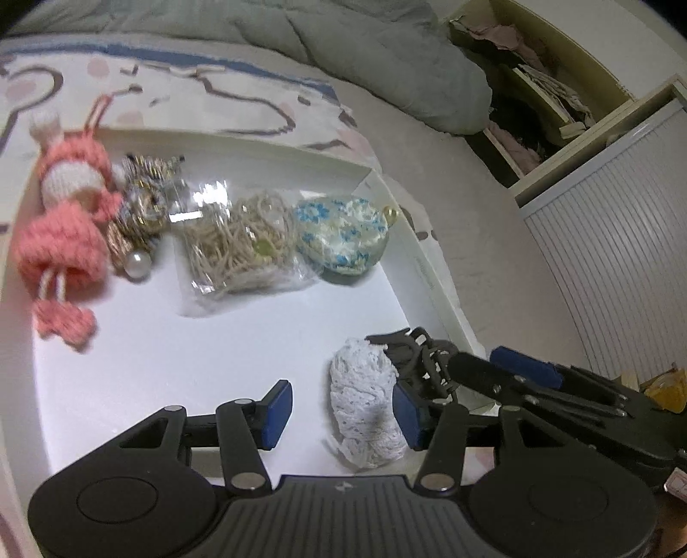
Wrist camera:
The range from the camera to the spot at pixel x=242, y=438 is 0.080 meters.
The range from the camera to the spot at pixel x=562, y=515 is 0.041 meters.
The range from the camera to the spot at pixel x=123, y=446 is 0.067 meters.
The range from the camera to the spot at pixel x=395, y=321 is 0.295 meters.
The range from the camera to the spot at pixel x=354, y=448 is 0.180 meters.
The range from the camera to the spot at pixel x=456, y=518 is 0.049 meters.
